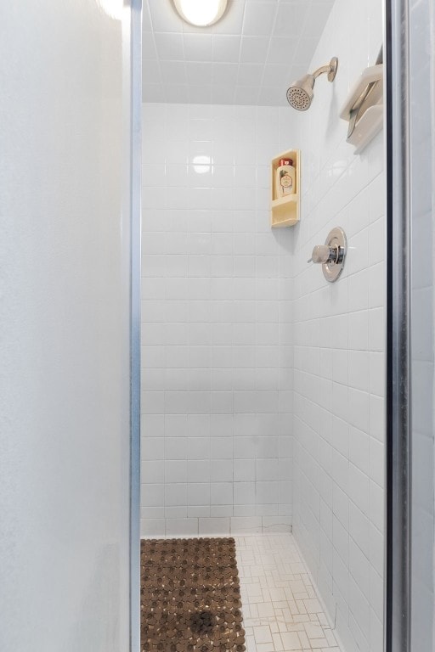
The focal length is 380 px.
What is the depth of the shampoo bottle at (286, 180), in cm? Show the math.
Edge pixels: (284, 158), (284, 197)
Physical size ≈ 19.4 cm
Size in the image = 197 - 158 = 39 px
Distance from the camera = focal length × physical size / size in the image = 380 × 19.4 / 39 = 189.0 cm
